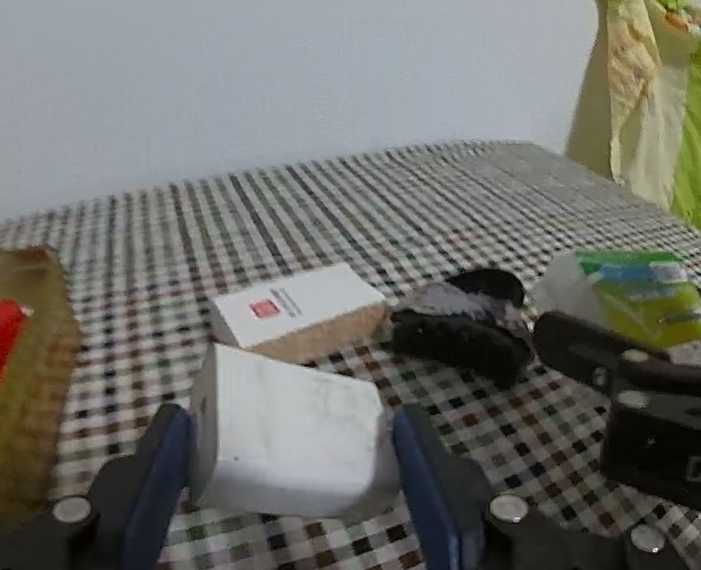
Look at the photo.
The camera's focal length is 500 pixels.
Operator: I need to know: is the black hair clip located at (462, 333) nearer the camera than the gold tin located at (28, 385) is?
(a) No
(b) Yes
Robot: a
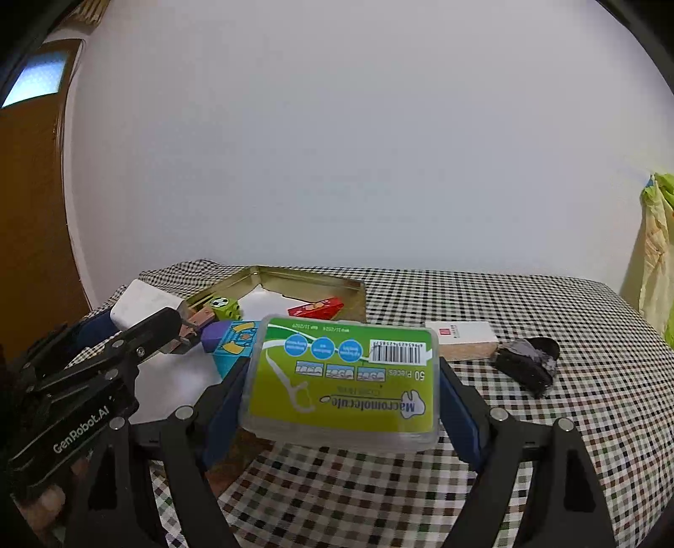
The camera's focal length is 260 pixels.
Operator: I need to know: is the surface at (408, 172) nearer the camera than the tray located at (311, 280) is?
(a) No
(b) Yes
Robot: a
